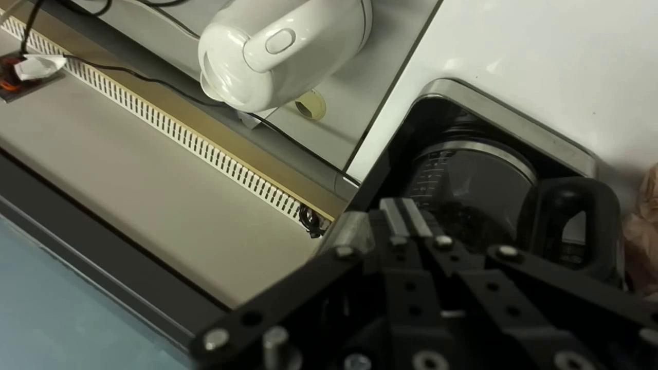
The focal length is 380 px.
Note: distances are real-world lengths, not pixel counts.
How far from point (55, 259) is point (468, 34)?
2.175 ft

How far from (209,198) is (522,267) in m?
0.64

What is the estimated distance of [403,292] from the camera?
95mm

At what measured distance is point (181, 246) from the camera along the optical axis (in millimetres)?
619

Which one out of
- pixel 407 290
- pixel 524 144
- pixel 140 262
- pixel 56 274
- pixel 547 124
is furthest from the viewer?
pixel 56 274

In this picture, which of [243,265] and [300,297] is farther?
[243,265]

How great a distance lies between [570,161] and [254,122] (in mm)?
605

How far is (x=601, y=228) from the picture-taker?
12.00 inches

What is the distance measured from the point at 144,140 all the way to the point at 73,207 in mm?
189

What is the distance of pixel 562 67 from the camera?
0.37 m

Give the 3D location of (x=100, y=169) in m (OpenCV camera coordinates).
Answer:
(-0.405, -0.030, 0.666)

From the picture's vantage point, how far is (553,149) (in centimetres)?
38.4

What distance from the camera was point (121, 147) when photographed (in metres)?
0.71

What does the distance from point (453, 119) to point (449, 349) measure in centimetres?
36.5

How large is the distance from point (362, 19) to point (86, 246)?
1.735 ft

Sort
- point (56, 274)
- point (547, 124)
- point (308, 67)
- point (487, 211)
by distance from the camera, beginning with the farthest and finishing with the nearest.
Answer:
point (56, 274) → point (308, 67) → point (547, 124) → point (487, 211)

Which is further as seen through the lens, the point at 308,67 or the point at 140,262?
the point at 140,262

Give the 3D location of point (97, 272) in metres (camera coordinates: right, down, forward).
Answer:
(-0.344, 0.128, 0.559)

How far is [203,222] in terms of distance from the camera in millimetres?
658

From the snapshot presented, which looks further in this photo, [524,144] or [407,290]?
[524,144]

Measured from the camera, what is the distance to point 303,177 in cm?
73.7

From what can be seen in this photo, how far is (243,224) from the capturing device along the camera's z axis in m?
0.68

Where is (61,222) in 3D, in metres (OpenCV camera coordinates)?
(-0.412, 0.056, 0.580)
